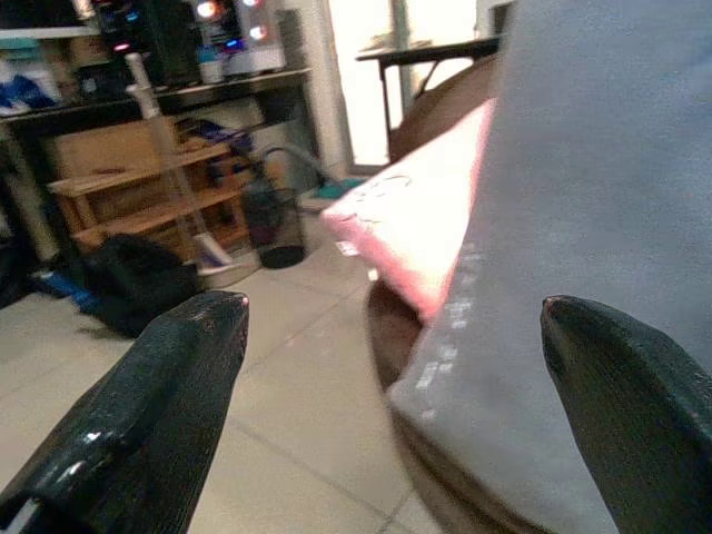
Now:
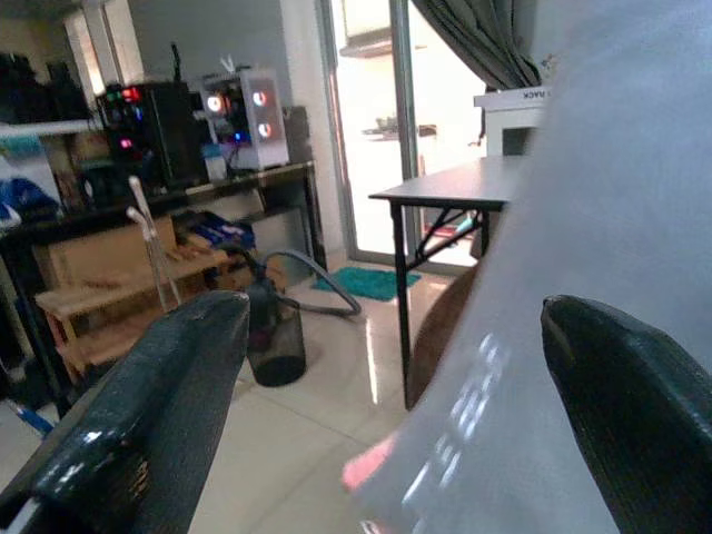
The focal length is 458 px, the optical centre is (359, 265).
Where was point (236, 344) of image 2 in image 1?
on the gripper
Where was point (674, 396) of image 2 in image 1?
on the gripper
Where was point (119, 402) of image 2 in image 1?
on the gripper
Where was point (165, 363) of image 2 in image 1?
on the gripper
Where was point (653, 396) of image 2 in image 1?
on the gripper
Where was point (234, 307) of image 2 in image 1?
on the gripper
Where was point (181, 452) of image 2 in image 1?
on the gripper
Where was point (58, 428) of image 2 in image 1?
on the gripper
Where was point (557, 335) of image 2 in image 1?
on the gripper
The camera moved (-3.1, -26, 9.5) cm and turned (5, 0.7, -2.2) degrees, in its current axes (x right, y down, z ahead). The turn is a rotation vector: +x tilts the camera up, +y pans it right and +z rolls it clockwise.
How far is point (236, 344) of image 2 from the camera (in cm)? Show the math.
Same point in image 1: it moves with the camera, so can't triangulate
Depth ≈ 9.4 cm
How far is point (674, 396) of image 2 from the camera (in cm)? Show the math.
Same point in image 1: it moves with the camera, so can't triangulate
Depth ≈ 6.5 cm
